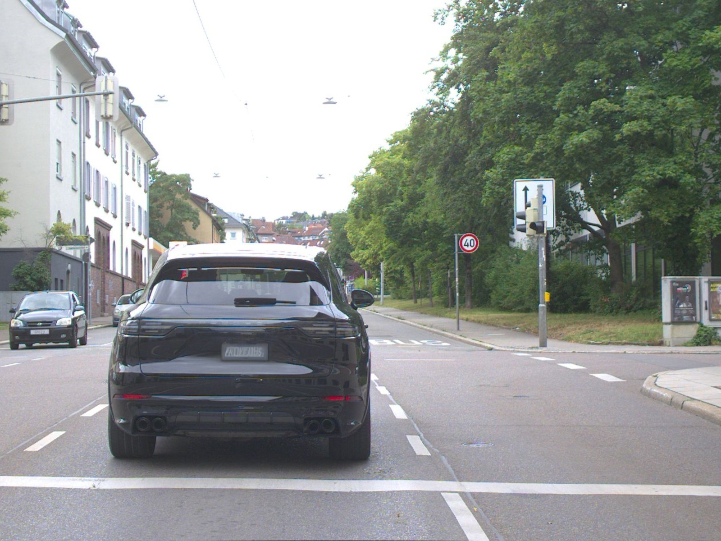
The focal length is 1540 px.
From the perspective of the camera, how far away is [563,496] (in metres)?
10.4

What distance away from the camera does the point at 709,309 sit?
33.4 meters

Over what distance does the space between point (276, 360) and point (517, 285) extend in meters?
57.6

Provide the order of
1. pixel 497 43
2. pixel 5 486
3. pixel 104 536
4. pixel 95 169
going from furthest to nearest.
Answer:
1. pixel 95 169
2. pixel 497 43
3. pixel 5 486
4. pixel 104 536

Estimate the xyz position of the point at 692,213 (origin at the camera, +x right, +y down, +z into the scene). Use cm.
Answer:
(803, -137, 3745)

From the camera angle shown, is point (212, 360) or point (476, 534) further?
point (212, 360)

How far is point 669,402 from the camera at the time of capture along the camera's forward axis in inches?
692

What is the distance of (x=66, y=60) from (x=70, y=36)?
1013 millimetres

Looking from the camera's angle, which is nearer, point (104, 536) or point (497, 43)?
point (104, 536)

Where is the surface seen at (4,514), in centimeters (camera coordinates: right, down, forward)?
(-212, 144, 917)

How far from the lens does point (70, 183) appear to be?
6625cm

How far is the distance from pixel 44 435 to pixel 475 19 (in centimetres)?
3792

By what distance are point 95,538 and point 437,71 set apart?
52.4 metres

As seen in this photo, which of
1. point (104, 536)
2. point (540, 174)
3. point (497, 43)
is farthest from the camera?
point (497, 43)

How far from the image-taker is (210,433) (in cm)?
1085

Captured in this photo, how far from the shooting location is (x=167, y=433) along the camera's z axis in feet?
35.5

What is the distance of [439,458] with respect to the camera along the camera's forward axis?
12285 millimetres

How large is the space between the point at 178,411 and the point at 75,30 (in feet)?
185

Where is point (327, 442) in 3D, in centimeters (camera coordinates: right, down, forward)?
(-24, 122, 1108)

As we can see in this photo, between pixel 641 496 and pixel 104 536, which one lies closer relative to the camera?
pixel 104 536

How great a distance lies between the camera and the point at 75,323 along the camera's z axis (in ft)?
126

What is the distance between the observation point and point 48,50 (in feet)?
213

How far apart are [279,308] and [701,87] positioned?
29215mm
